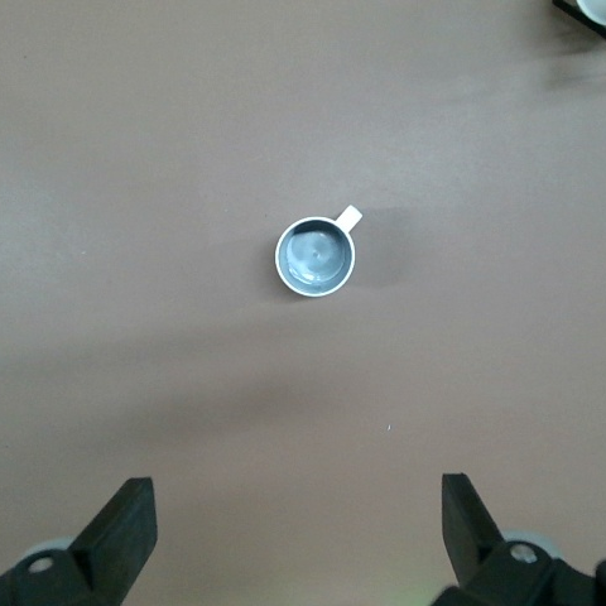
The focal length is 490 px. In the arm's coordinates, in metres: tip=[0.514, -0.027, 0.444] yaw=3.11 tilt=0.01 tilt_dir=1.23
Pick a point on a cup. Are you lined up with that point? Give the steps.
Cup: at (317, 246)
Spot straight below the gripper: (321, 306)
Offset right in the image ≈ -0.003 m
Offset up in the image ≈ 0.075 m
Image right, in the arm's axes = (cos(yaw), sin(yaw)) = (cos(3.11), sin(3.11)) = (-1.000, 0.032)
Image up, in the arm's axes = (-sin(yaw), cos(yaw)) = (-0.032, -1.000)
Move = offset right · image right + offset up · image up = -0.003 · (-1.000, 0.032) + 0.075 · (-0.032, -1.000) = (0.001, -0.075) m
New position = tip + move = (0.514, -0.027) + (0.001, -0.075) = (0.515, -0.102) m
Length of the move = √(0.001² + (-0.075)²) = 0.075 m
Lined up (within 0.02 m)? 0.075 ≥ 0.02, so no
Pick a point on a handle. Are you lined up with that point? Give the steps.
Handle: at (347, 220)
Spot straight below the gripper: (321, 306)
Offset right in the image ≈ 0.033 m
Offset up in the image ≈ 0.106 m
Image right, in the arm's axes = (cos(yaw), sin(yaw)) = (cos(3.11), sin(3.11)) = (-1.000, 0.032)
Image up, in the arm's axes = (-sin(yaw), cos(yaw)) = (-0.032, -1.000)
Move = offset right · image right + offset up · image up = 0.033 · (-1.000, 0.032) + 0.106 · (-0.032, -1.000) = (-0.036, -0.105) m
New position = tip + move = (0.514, -0.027) + (-0.036, -0.105) = (0.478, -0.132) m
Length of the move = √((-0.036)² + (-0.105)²) = 0.111 m
Lined up (within 0.02 m)? 0.111 ≥ 0.02, so no
